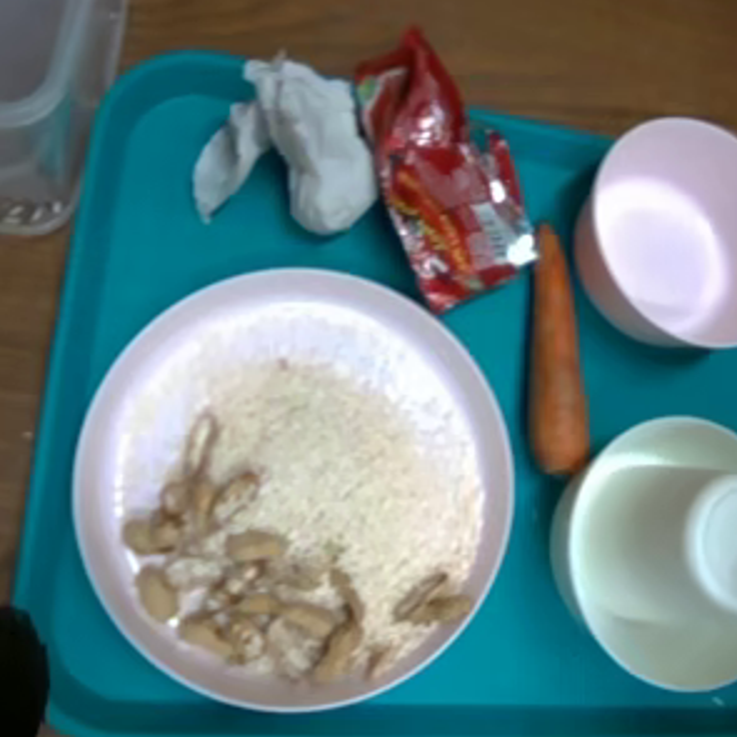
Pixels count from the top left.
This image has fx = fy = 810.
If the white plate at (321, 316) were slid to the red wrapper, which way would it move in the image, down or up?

up

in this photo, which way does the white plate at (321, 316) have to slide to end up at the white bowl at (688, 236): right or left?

right

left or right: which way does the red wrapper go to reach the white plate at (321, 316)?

left

